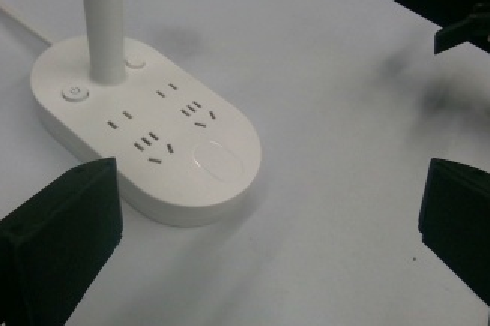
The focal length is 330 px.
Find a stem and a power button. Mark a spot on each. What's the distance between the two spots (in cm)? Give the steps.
Stem: at (105, 20), depth: about 19.1 cm
Power button: at (74, 93), depth: about 21.5 cm
Offset across the image: about 5.0 cm
Depth offset = 21.5 - 19.1 = 2.4 cm
Total distance = sqrt(offset across the image^2 + depth offset^2) = sqrt(5.0^2 + 2.4^2) = 5.5 cm
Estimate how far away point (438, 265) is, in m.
0.25
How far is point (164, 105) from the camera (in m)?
0.23
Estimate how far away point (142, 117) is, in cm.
22.1
